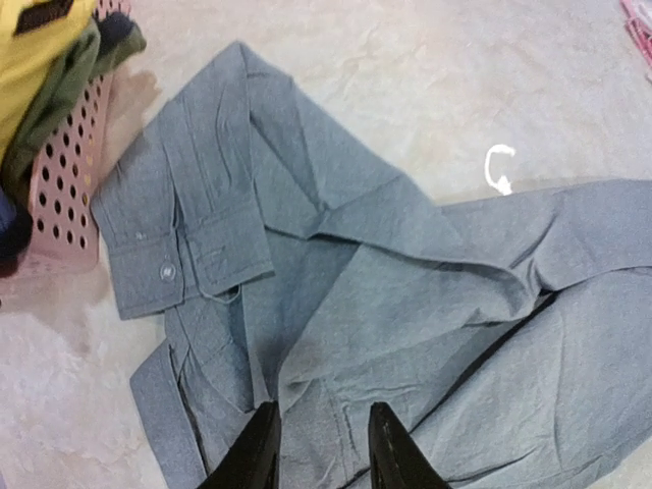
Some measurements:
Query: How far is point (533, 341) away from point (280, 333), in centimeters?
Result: 16.0
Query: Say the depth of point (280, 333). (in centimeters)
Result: 19.4
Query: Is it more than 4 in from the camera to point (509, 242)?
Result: Yes
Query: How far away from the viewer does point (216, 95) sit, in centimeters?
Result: 23.8
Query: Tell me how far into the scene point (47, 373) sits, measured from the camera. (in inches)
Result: 7.4
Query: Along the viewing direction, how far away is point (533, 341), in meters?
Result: 0.189
